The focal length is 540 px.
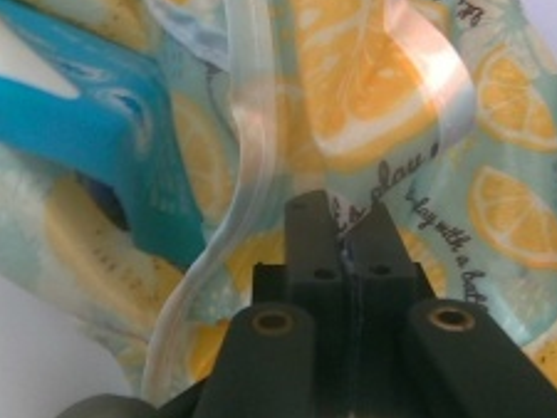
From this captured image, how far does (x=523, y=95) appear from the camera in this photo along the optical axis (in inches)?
4.89

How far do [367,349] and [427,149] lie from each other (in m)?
0.05

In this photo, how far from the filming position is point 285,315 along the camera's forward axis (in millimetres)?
72

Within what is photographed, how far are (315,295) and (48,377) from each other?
28.7 centimetres

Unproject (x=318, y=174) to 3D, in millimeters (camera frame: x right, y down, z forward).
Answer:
(8, -7, 109)

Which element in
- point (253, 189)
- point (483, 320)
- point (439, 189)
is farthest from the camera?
point (439, 189)

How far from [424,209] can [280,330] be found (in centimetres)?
7.1

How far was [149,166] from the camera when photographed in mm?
119

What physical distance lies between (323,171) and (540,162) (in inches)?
2.10

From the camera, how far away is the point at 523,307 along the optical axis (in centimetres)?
12.4

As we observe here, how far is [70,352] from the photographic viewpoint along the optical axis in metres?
0.32

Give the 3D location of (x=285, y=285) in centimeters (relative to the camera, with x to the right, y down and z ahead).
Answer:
(0.1, 1.1, 8.0)

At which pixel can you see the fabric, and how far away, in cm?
[355, 65], 10.7 cm

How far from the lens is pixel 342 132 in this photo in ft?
0.35

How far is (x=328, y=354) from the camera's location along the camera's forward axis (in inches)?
3.13

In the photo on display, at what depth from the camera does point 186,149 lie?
0.416 feet

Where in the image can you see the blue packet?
[6,92]

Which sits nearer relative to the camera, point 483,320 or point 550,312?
point 483,320

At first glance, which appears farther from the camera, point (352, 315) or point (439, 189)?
point (439, 189)
